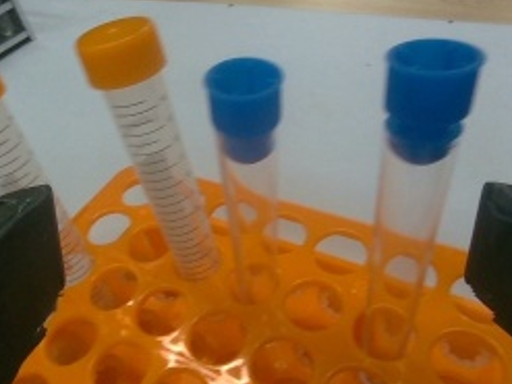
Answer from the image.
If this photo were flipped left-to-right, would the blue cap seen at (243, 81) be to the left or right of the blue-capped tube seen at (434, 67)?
right

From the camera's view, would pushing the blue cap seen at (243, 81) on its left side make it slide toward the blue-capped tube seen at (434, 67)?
yes

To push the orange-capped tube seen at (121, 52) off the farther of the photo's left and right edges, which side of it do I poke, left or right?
left

